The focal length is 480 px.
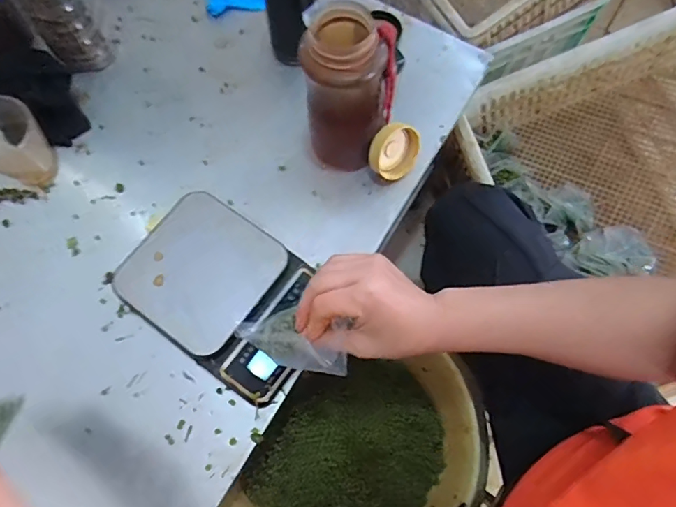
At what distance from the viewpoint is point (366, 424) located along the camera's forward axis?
683mm

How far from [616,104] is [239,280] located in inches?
30.46

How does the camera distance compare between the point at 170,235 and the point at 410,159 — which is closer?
the point at 170,235

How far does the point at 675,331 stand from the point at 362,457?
0.437m

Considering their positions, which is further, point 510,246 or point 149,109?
point 149,109

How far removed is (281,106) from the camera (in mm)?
631

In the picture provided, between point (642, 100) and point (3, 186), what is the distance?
1.037 m

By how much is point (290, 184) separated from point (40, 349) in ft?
1.116

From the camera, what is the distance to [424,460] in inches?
26.36

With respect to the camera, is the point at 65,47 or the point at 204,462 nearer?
the point at 204,462

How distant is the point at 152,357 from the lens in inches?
20.98

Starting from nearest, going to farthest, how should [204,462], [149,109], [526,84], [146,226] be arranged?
[204,462] < [146,226] < [149,109] < [526,84]

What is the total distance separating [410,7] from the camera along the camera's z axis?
2.984 feet

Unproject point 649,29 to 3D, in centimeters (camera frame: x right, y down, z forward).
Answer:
(49.2, -35.4, 76.3)

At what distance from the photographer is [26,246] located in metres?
0.580

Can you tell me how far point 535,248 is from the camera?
0.550 metres

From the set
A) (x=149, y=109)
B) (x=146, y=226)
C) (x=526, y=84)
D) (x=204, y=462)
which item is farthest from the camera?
(x=526, y=84)

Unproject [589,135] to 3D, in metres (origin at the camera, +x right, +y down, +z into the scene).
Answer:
(0.465, -0.218, 0.895)

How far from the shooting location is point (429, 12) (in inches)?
34.72

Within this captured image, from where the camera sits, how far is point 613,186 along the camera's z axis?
2.854 ft

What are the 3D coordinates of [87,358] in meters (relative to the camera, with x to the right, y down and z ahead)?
(-0.277, 0.116, 0.535)

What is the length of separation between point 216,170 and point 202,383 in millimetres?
263

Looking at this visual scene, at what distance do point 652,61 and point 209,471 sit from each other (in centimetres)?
94.8
